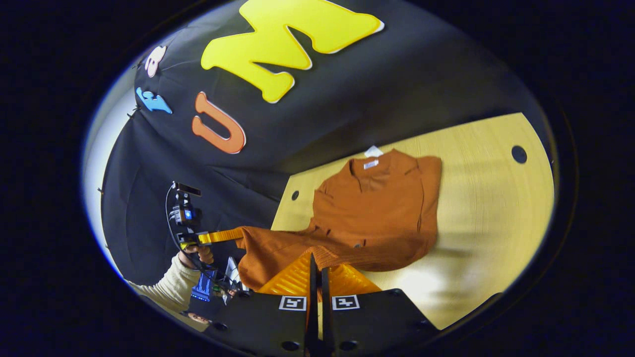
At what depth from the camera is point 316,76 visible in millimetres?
255

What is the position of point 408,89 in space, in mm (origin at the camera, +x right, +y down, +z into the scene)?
(183, -216, 235)

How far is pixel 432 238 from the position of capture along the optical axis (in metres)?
0.24

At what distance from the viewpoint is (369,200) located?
417 mm

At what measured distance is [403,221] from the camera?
11.77 inches

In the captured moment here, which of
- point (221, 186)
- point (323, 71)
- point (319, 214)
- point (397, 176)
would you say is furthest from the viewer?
point (221, 186)

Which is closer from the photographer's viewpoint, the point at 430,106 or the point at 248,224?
the point at 430,106

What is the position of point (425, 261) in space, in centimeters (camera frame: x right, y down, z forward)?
(21.7, 18.0, 23.0)

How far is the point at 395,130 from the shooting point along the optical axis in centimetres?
38.9

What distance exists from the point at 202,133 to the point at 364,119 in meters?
0.62

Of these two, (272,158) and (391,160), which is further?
(272,158)

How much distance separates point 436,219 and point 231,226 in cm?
125.6

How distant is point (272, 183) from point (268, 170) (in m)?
0.18

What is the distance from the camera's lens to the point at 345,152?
0.56 m

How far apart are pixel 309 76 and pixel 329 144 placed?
0.28m

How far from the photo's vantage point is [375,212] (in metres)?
0.37

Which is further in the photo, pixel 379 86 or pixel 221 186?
pixel 221 186

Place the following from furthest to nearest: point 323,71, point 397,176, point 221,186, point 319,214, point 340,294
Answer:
1. point 221,186
2. point 319,214
3. point 397,176
4. point 323,71
5. point 340,294

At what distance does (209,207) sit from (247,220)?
1.003 feet

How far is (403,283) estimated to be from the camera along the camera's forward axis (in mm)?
233

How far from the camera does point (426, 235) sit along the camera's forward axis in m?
0.25

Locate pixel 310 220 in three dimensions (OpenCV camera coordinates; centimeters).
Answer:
(-2.7, 15.3, 54.5)

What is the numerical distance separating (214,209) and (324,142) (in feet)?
3.02
